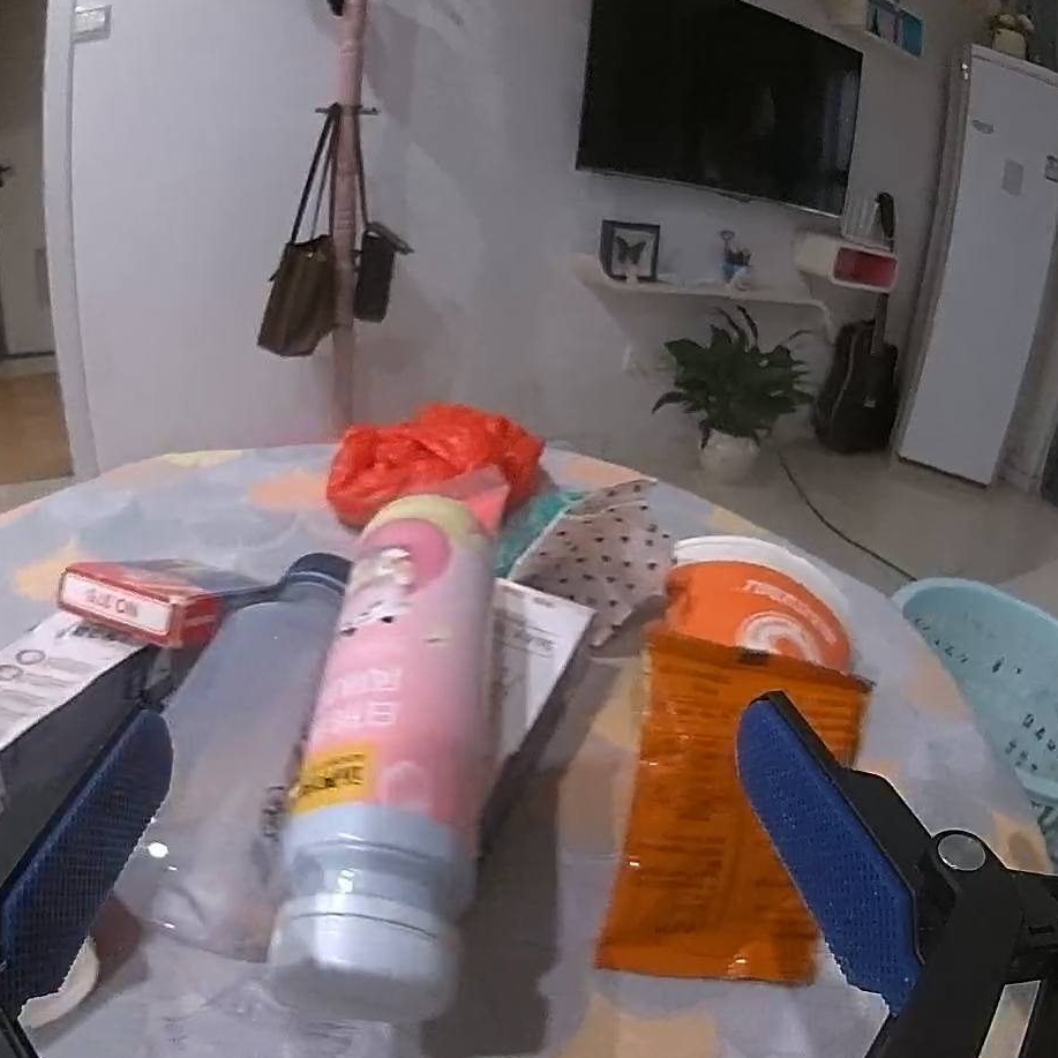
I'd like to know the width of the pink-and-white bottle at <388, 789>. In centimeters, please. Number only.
5
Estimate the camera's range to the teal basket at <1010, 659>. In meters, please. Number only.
0.51
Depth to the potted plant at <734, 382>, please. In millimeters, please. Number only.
1997
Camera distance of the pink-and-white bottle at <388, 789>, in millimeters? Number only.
150
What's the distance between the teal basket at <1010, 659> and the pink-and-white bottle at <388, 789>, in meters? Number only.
0.66
